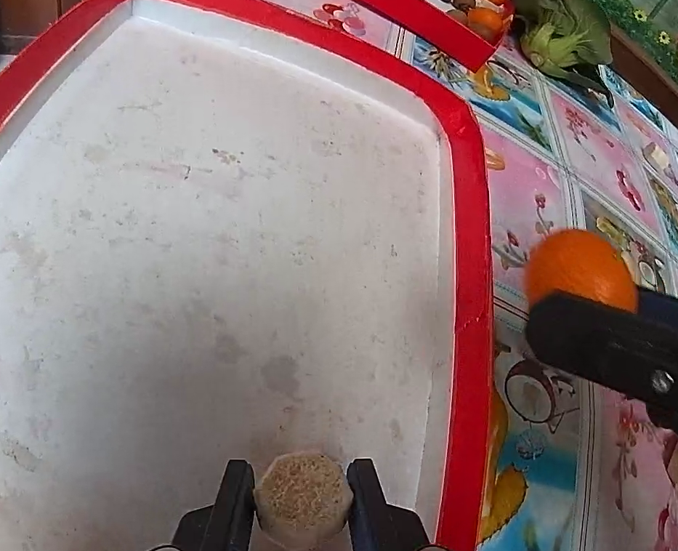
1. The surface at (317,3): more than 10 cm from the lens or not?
yes
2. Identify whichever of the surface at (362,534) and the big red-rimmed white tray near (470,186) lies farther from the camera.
the big red-rimmed white tray near (470,186)
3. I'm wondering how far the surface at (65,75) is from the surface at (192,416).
16.4 cm
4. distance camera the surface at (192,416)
12.5 cm
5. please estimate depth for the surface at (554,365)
10.0 cm
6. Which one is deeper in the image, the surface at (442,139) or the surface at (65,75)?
the surface at (442,139)
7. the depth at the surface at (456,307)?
17.8 cm
